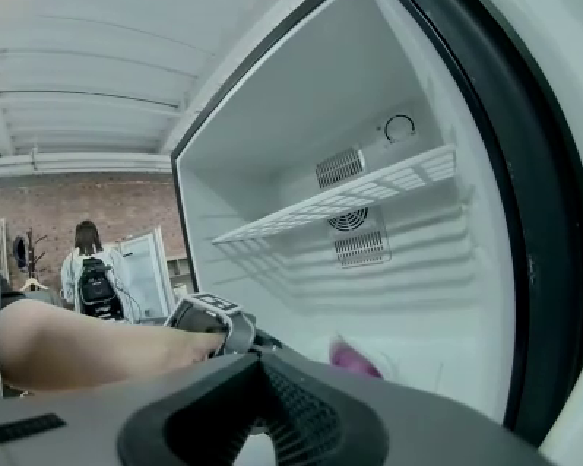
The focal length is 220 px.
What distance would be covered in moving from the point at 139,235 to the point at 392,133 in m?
2.031

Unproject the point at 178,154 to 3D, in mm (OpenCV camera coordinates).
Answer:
(-193, -141, 347)

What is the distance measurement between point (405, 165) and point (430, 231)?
0.183 meters

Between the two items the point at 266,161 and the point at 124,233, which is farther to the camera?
the point at 124,233

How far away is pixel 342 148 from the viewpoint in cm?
37.6

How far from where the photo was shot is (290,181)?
461 mm

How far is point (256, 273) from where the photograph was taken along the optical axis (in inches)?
16.62

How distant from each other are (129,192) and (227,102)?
2966 millimetres

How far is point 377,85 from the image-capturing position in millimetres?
256

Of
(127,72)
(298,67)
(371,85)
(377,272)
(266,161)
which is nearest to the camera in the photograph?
(298,67)

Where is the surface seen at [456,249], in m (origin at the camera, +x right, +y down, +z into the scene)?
(0.234, 0.019, 0.279)

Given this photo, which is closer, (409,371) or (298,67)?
(298,67)

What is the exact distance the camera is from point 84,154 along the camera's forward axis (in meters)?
1.782

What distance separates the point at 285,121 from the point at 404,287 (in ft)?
1.017

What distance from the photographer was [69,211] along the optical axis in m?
1.805

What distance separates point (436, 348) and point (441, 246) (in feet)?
0.507

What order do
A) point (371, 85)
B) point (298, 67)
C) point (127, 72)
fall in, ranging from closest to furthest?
point (298, 67), point (371, 85), point (127, 72)

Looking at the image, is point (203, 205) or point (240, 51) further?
point (240, 51)

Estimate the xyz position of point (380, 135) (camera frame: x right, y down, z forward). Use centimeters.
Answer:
(14.4, -15.7, 33.4)

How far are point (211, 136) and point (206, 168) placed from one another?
8.6 cm

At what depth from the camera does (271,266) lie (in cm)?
45.3

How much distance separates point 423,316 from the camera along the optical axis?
1.016ft

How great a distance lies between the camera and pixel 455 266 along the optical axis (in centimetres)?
28.0
